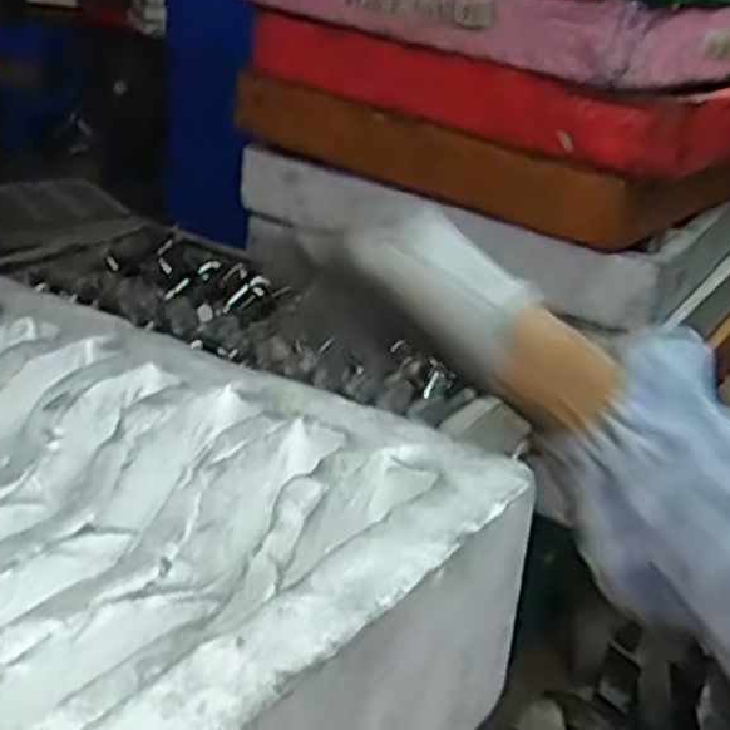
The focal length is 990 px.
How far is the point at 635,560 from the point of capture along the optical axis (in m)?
0.456

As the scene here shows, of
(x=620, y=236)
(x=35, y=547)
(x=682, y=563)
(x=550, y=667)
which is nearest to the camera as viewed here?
(x=35, y=547)

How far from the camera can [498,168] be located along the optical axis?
107.6cm

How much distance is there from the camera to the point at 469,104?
3.442 feet

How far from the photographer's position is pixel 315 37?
1.156 metres

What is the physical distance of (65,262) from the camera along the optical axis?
1110mm

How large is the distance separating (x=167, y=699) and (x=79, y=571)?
0.407 feet

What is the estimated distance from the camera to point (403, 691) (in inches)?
10.01

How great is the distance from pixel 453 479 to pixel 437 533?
33mm

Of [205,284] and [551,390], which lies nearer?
[551,390]

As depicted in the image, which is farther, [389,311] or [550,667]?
[550,667]

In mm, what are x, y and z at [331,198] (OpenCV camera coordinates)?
(-42, -208, 1224)

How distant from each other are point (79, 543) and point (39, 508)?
0.033m

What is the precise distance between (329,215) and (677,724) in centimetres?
69.9

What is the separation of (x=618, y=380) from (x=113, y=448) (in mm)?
228

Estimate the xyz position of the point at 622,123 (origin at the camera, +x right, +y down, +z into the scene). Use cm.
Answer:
(24.5, -22.9, 92.9)

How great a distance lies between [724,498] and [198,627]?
0.257 metres

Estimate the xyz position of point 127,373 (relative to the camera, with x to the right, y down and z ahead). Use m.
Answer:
(-0.084, 0.003, 0.349)

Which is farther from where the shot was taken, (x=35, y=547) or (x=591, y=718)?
(x=591, y=718)

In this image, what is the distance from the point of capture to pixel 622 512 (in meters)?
0.448

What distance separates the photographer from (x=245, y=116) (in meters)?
1.274

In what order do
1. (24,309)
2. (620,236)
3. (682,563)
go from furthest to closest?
(620,236) > (682,563) > (24,309)

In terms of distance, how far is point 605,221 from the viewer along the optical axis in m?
1.034
